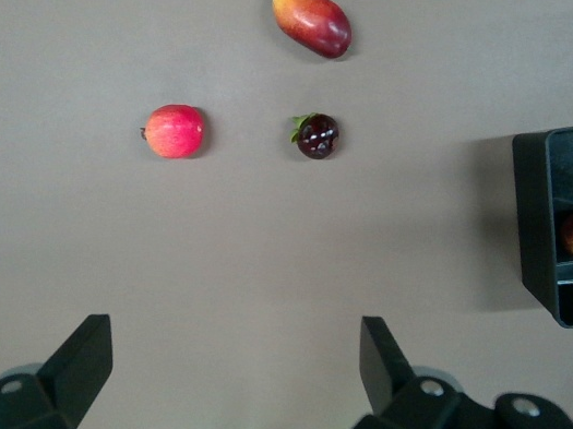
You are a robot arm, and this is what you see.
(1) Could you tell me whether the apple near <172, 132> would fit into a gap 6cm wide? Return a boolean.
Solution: False
